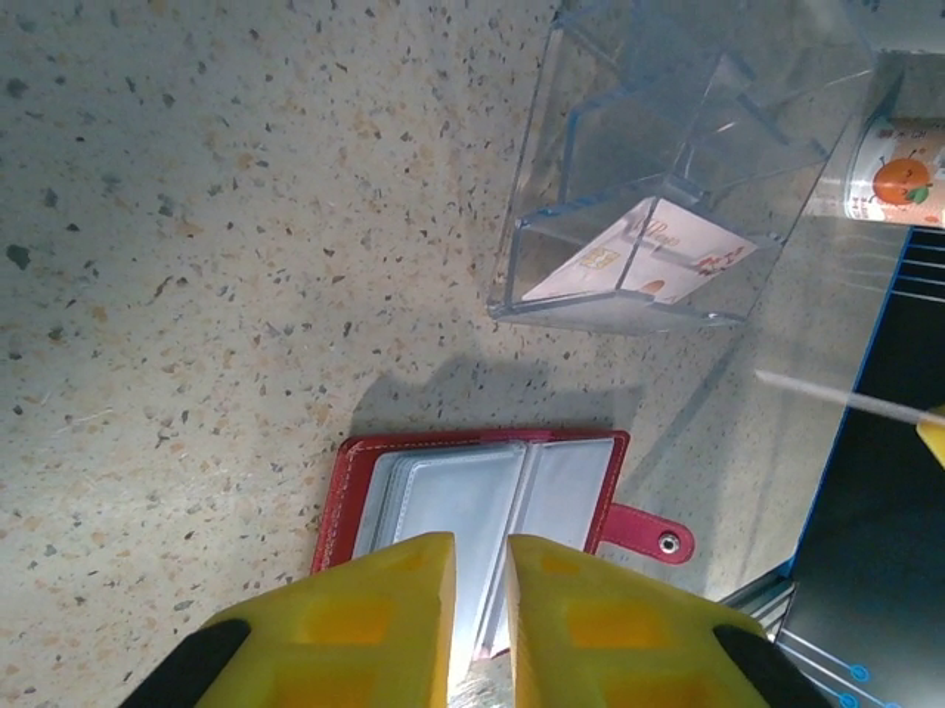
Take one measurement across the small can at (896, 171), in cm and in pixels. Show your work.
True span ~ 7.0 cm
Edges: (894, 221), (899, 118)
Span in the image = sqrt((899 - 894)**2 + (221 - 118)**2) = 103 px
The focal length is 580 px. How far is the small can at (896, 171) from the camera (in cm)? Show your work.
Depth = focal length * true span / span in the image = 580 * 7.0 / 103 = 39.4 cm
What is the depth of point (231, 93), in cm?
12.1
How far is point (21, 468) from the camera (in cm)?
11.3
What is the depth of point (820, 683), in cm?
66.5
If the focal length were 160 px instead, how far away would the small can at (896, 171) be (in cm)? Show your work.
Depth = focal length * true span / span in the image = 160 * 7.0 / 103 = 10.9 cm
